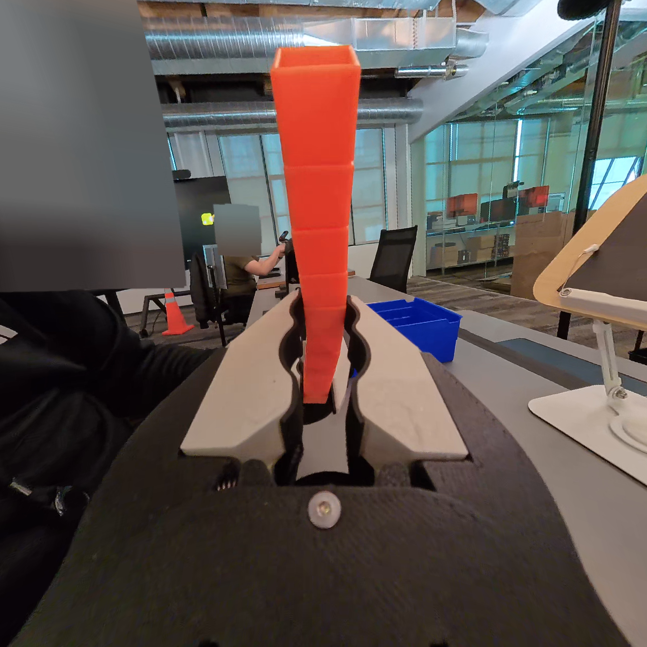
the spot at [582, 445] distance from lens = 13.3 in
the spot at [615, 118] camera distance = 141.8 in
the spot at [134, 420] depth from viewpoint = 16.5 in
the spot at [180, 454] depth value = 2.5 in
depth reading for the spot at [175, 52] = 100.6 in
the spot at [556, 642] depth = 1.4 in
